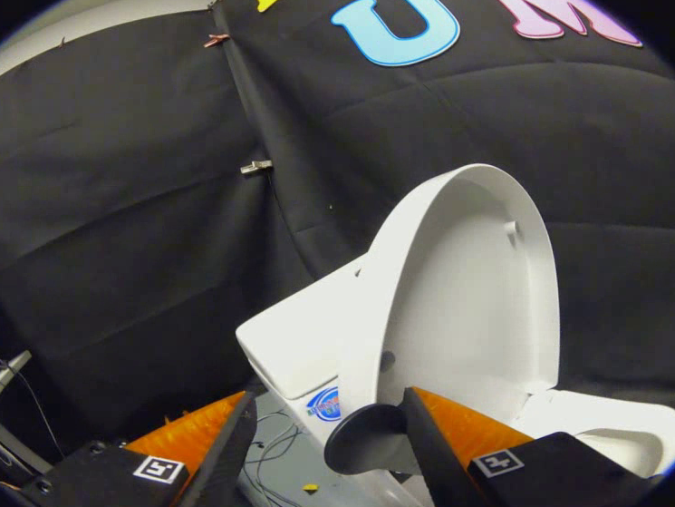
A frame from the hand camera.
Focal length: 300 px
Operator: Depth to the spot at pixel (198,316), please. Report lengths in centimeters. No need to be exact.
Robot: about 84 cm
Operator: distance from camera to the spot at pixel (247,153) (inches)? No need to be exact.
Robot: about 38 in
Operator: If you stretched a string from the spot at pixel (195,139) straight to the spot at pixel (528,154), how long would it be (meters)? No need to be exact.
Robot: about 0.95 m
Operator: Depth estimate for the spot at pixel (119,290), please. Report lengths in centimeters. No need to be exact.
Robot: about 68 cm
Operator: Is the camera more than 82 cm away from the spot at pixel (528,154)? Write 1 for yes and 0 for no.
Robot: 0
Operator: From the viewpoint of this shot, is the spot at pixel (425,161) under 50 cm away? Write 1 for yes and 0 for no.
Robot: 0
